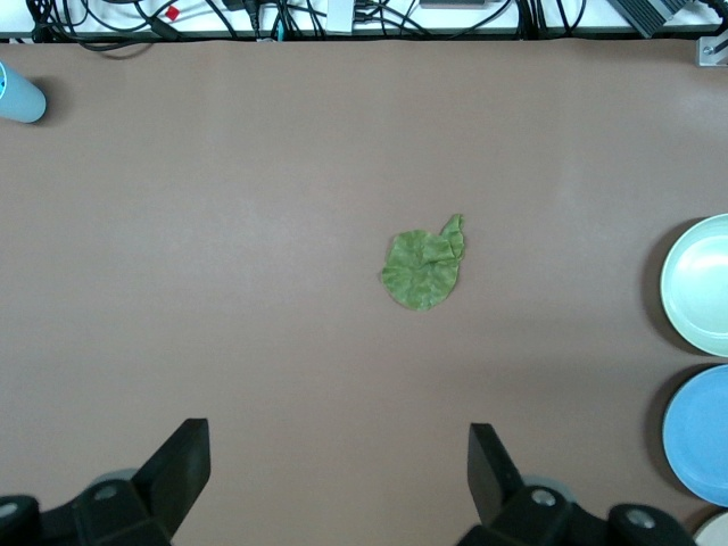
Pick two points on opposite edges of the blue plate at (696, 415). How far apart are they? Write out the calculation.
Physical size: about 16.2 cm
Edge pixels: (695, 377), (695, 494)
Apparent size = 494 - 377 = 117 px
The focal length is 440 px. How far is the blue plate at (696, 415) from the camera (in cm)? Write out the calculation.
Distance = focal length * physical size / apparent size = 440 * 16.2 / 117 = 60.9 cm
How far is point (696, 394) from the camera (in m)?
0.628
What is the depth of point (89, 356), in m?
0.706
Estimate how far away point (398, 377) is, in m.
0.684
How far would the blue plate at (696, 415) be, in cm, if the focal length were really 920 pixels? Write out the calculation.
Distance = focal length * physical size / apparent size = 920 * 16.2 / 117 = 127.4 cm
